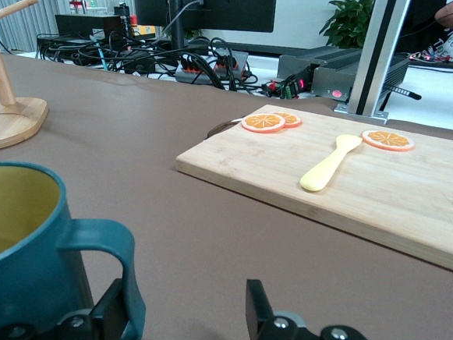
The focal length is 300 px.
The cup at <20, 272> sits on which side of the fingers, left or right?

left

How far does the cup at <20, 272> lie from the point of view of this shot? In metres, please.

0.098

